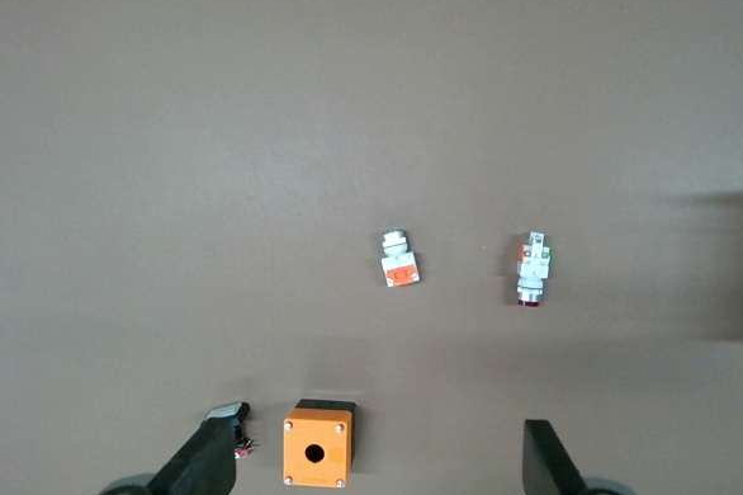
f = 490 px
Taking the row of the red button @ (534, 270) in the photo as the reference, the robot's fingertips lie below it.
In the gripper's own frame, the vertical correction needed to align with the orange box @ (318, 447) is 18.3 cm down.
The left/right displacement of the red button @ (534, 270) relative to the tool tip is 14.8 cm right.
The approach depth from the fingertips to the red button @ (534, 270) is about 38.4 cm.
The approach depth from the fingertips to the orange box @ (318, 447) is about 38.0 cm.
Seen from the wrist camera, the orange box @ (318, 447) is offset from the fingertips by 9.4 cm left.
